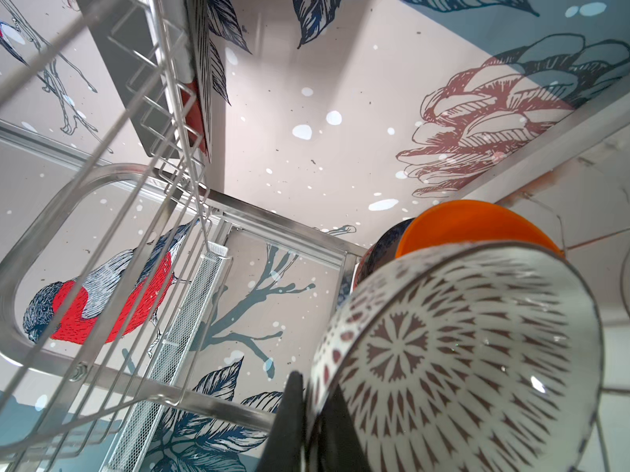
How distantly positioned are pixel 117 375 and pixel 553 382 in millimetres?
260

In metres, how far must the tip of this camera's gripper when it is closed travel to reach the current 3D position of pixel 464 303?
0.08

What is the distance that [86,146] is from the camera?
2.039 feet

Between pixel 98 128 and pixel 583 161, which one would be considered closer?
pixel 583 161

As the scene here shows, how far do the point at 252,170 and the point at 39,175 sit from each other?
54.4 cm

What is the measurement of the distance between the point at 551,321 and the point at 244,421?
0.21 meters

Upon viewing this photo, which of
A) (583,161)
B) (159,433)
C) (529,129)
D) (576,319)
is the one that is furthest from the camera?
(159,433)

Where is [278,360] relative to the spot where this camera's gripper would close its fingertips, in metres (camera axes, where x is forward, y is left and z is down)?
(0.554, 0.087, 0.233)

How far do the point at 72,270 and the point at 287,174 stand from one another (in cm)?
53.0

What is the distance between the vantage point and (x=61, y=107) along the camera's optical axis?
52.1 centimetres

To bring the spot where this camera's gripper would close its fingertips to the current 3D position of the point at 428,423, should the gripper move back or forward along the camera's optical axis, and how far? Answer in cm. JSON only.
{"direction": "forward", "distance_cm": 3.2}

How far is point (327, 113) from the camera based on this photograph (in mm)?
379

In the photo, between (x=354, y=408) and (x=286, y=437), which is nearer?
(x=286, y=437)

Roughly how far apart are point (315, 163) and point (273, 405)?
51.8 cm

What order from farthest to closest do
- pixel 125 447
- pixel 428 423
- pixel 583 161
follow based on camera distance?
pixel 125 447
pixel 583 161
pixel 428 423

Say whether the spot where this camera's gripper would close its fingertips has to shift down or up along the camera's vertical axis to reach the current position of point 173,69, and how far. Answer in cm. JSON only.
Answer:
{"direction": "up", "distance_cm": 15.2}

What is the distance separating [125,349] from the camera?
57.7 cm

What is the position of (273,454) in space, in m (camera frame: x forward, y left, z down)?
(0.061, 0.010, 0.047)

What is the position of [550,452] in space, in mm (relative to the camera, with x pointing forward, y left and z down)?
(108, -94, 81)

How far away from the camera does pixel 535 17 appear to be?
231 mm

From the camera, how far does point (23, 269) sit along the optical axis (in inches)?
7.98

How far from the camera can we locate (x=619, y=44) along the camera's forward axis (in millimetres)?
226

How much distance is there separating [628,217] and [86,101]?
0.73 m

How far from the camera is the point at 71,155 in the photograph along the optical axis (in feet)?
2.09

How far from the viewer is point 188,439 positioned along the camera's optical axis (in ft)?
1.83

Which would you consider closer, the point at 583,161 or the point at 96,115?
the point at 583,161

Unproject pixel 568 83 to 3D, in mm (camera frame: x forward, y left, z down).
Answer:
(261, -249, -141)
